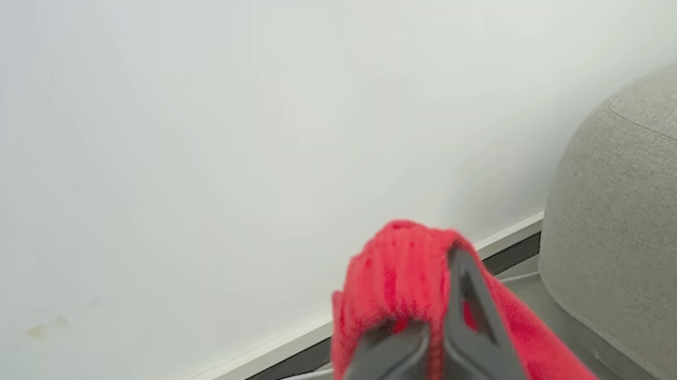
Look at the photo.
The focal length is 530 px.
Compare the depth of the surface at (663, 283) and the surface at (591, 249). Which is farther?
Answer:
the surface at (591, 249)
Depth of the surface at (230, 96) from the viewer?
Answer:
0.429m
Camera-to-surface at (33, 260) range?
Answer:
0.406m
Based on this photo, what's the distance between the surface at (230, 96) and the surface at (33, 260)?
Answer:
0.187m
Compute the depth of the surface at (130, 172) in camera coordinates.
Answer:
0.415m
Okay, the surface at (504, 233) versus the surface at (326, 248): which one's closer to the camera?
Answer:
the surface at (326, 248)
